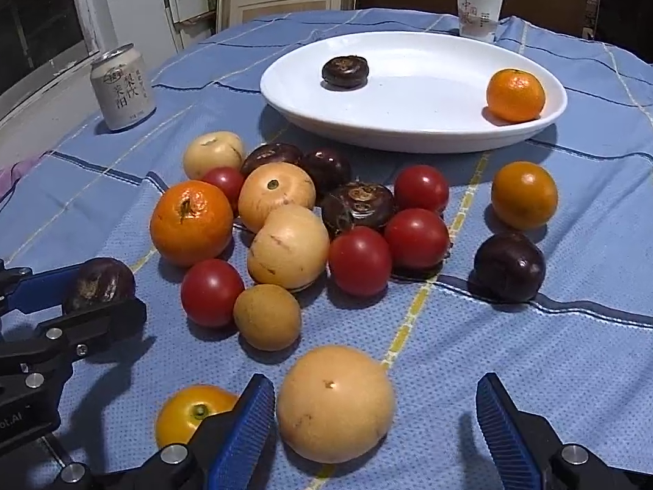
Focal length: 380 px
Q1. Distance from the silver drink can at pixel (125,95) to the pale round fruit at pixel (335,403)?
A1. Approximately 0.395 m.

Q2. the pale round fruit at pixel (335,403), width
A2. I'd estimate 0.037 m.

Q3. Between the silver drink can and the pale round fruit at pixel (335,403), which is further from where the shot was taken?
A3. I'd go with the silver drink can.

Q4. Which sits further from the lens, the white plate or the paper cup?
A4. Probably the paper cup.

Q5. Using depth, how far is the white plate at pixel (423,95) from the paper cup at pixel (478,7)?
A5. They're about 0.269 m apart.

